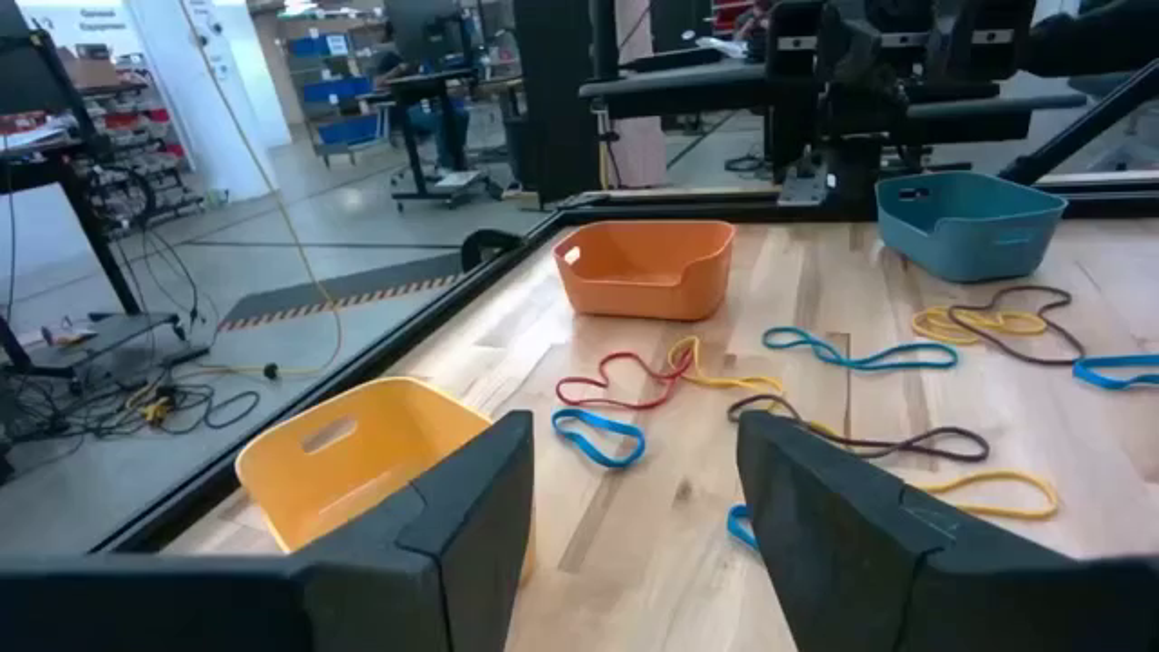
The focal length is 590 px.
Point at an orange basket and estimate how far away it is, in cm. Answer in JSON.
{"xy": [649, 259], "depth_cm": 58.7}
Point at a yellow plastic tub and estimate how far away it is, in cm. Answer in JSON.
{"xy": [335, 459], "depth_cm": 34.3}
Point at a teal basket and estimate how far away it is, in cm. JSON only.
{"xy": [967, 223], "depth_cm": 46.2}
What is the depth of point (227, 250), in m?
4.38
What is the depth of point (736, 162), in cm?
426.9
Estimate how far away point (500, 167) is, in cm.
514.9
